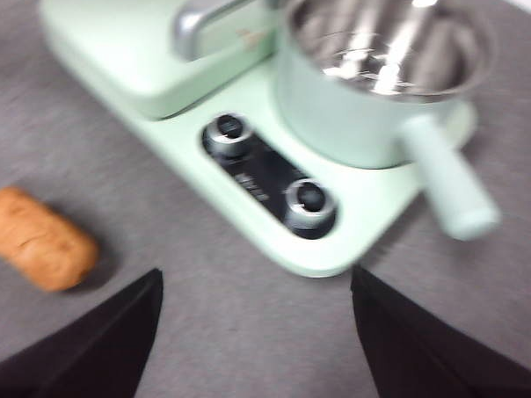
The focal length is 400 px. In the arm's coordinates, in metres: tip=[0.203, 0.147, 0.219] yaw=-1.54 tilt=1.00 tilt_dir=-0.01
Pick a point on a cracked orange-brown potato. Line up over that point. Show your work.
Cracked orange-brown potato: pixel (54, 255)
Where the gripper would land: (237, 390)
Gap right in the picture ≈ -0.133 m
Gap up in the picture ≈ 0.075 m
Picture right, in the arm's axes = (cos(yaw), sin(yaw)) = (cos(-1.54), sin(-1.54)) = (0.031, -1.000)
Picture up, in the arm's axes = (-sin(yaw), cos(yaw)) = (1.000, 0.031)
Move = gap right × picture right + gap up × picture up = -0.133 × (0.031, -1.000) + 0.075 × (1.000, 0.031) = (0.071, 0.135) m
Goal = tip + move = (0.203, 0.147) + (0.071, 0.135) = (0.274, 0.282) m
Distance to move = √(0.071² + 0.135²) = 0.153 m
Lined up already (within 0.02 m)? 0.153 ≥ 0.02, so no
